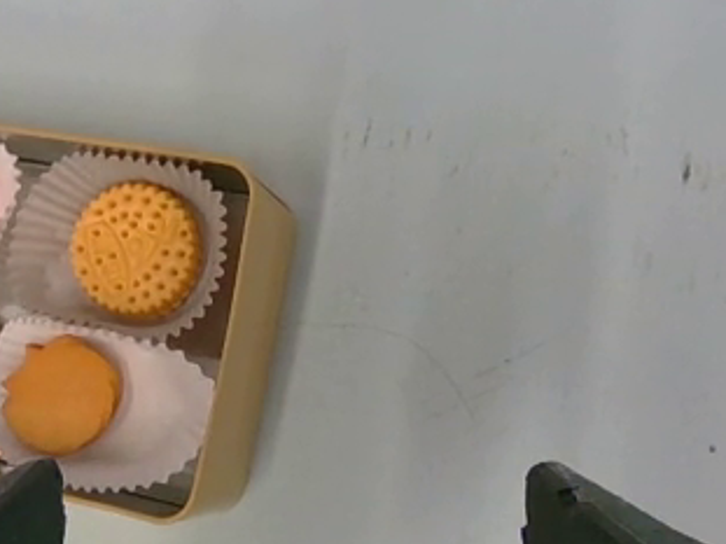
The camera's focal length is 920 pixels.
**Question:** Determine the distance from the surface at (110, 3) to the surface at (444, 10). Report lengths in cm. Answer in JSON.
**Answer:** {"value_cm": 12.7}

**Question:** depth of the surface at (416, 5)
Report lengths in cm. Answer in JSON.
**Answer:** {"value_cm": 33.1}

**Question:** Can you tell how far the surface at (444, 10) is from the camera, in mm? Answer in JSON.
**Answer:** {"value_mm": 329}

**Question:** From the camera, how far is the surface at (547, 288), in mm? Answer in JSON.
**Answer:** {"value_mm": 305}

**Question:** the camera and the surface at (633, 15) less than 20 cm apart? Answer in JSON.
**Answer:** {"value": false}

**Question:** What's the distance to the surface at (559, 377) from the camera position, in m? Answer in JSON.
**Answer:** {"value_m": 0.299}

